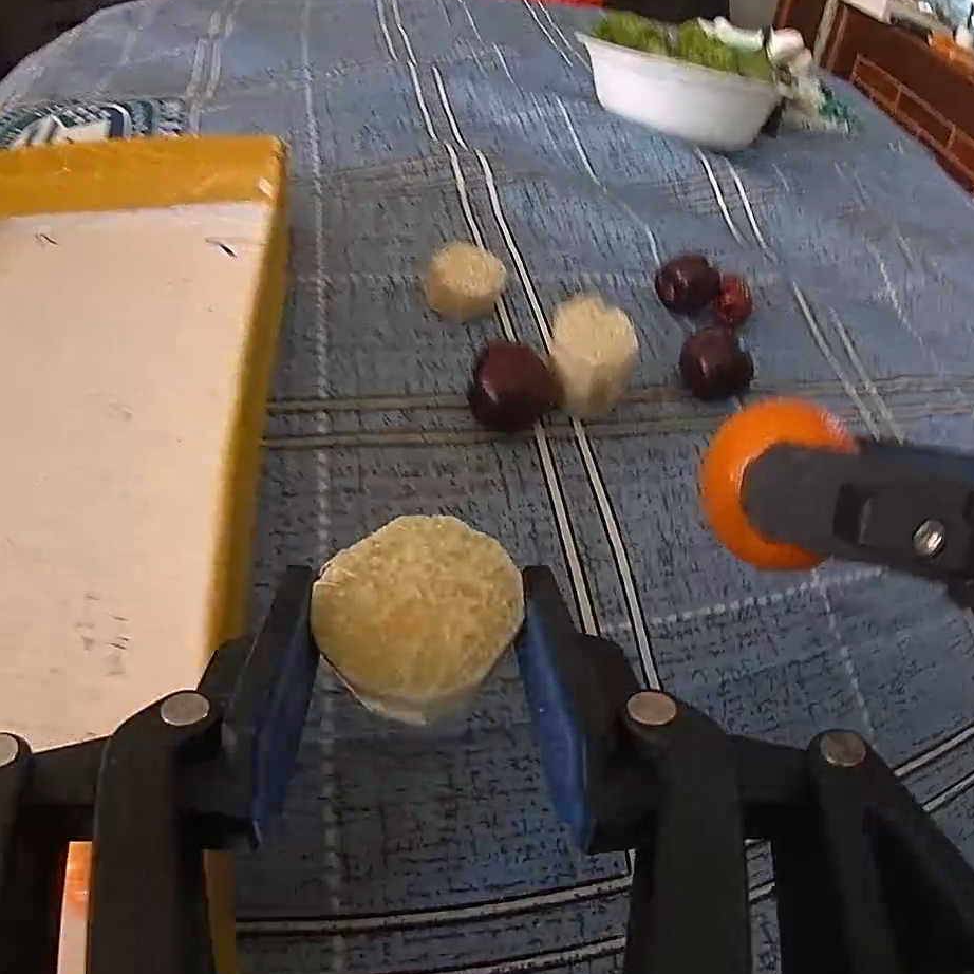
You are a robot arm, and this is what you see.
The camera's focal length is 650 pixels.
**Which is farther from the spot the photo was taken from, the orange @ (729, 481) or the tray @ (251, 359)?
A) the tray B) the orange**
A

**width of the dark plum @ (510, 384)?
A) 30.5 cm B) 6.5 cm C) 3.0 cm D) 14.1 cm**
C

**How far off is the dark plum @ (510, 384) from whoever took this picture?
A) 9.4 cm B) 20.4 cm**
B

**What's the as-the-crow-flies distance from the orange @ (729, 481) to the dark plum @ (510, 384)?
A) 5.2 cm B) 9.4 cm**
B

